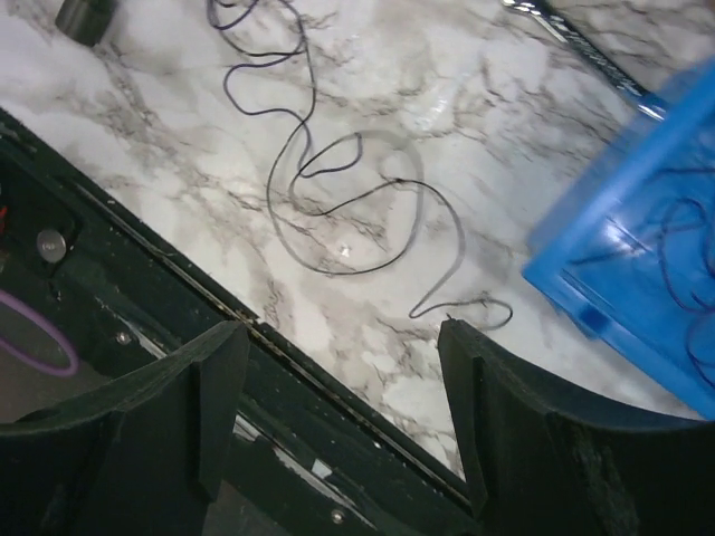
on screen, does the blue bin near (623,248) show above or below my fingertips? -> Above
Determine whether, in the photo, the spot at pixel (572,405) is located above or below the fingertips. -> Below
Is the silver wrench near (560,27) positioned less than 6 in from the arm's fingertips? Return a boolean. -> False
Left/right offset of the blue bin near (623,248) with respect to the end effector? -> Right: 17.7 cm
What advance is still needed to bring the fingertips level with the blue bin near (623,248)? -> Approx. 10.9 cm
